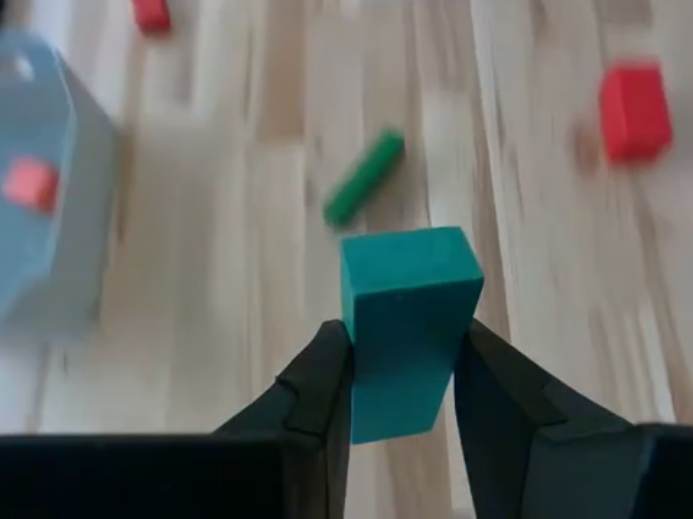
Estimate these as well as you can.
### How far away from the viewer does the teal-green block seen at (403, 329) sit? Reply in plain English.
It's about 87mm away.

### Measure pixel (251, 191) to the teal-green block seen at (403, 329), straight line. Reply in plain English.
~270mm

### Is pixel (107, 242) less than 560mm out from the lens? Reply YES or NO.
YES

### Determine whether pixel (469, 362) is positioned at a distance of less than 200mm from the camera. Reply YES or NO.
YES

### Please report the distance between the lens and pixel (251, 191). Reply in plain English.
Estimated at 338mm.

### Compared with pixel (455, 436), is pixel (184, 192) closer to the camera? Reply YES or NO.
NO

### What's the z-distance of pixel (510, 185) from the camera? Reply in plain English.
Depth: 313mm.

